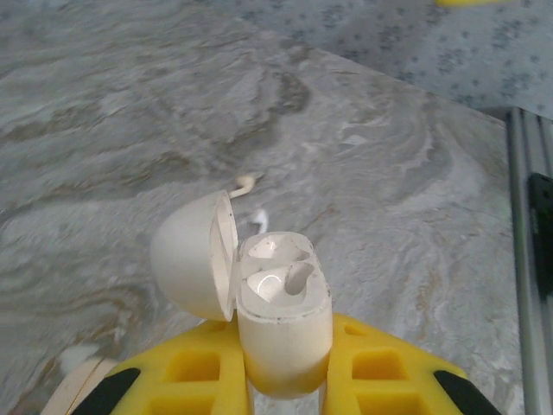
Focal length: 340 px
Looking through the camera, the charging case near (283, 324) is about 2.5 in away.
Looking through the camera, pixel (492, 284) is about 12.5 in away.
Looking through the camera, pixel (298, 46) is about 23.4 in away.
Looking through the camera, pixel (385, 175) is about 15.6 in away.
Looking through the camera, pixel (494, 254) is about 13.6 in away.
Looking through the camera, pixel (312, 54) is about 22.9 in away.
